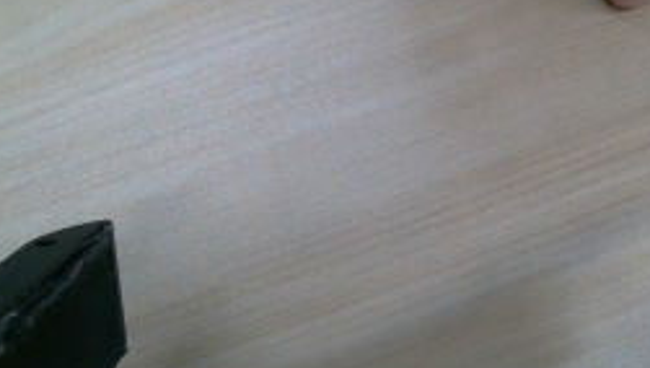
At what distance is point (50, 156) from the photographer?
121 millimetres

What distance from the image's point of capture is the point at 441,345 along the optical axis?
0.362 feet

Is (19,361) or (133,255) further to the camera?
(133,255)

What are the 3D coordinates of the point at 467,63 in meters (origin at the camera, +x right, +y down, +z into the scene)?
(0.032, -0.027, 0.127)

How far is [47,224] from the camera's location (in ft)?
0.38

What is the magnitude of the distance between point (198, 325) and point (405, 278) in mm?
43

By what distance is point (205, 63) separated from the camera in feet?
0.41

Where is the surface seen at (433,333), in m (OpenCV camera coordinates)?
(0.022, 0.030, 0.111)

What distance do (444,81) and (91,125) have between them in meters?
0.08

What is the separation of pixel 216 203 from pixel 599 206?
0.08m

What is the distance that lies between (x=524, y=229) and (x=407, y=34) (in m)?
0.05

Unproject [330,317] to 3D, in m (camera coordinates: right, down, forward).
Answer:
(0.001, 0.027, 0.112)

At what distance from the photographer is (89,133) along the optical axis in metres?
0.12

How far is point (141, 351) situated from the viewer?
11.0 centimetres

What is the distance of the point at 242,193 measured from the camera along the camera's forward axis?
0.12m

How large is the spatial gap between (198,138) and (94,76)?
0.03m

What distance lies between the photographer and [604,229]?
0.12 meters

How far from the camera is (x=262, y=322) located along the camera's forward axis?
11.1cm

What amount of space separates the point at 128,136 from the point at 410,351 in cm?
7.4

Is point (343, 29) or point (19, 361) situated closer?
point (19, 361)
